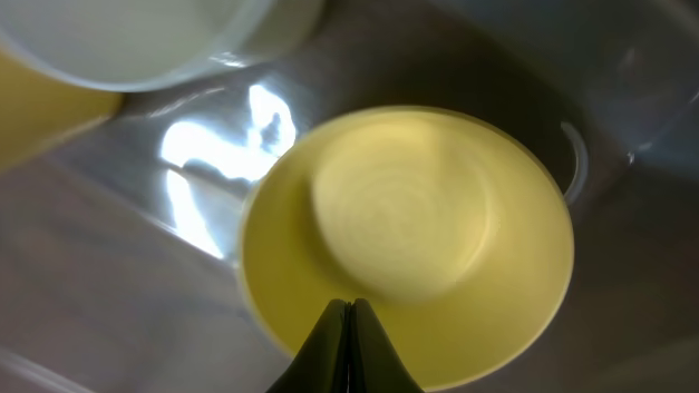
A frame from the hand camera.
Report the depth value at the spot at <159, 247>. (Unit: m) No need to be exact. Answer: Around 0.19 m
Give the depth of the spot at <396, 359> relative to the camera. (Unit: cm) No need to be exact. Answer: Around 6 cm
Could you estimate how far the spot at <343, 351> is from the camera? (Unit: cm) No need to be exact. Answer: Around 7 cm
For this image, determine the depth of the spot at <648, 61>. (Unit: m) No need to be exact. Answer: Around 0.14 m
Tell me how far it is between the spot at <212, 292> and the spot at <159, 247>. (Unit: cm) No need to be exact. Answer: Around 4 cm
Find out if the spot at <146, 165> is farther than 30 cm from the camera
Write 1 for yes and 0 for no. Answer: 0
